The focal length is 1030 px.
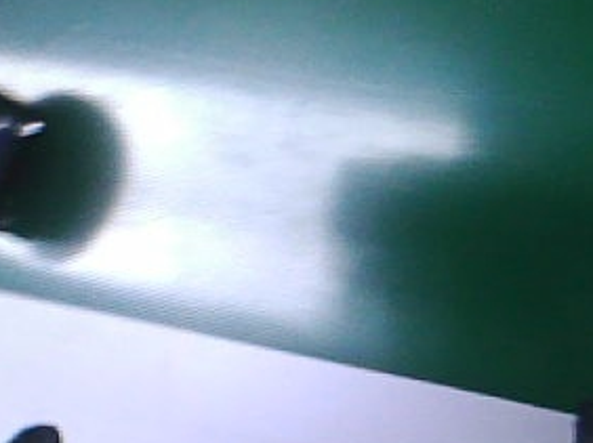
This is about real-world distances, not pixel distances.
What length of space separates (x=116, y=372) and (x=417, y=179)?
0.128 m

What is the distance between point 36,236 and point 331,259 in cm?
6.9

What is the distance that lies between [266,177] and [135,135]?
0.032 m

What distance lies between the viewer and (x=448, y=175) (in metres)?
0.230

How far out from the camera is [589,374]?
227 mm

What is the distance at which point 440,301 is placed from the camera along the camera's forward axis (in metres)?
0.231

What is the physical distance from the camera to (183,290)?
0.238 meters

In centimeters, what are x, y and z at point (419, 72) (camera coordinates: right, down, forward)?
(2.7, -3.3, 23.0)

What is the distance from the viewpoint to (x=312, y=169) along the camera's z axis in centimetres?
23.4

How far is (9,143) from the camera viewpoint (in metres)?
0.223

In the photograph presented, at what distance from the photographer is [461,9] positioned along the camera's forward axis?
22.9 centimetres

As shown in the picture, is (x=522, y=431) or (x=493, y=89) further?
(x=522, y=431)

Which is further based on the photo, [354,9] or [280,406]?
[280,406]

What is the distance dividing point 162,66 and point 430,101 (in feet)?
0.201

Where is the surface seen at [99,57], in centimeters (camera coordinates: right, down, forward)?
(-4.5, -3.8, 23.9)

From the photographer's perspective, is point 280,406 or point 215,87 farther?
point 280,406

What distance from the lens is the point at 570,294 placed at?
8.95 inches

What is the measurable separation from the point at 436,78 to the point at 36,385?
162 millimetres

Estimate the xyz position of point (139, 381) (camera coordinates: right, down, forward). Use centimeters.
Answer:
(-4.7, 4.8, 31.3)

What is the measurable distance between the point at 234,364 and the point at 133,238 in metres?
0.082

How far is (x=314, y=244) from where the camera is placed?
23.4 centimetres
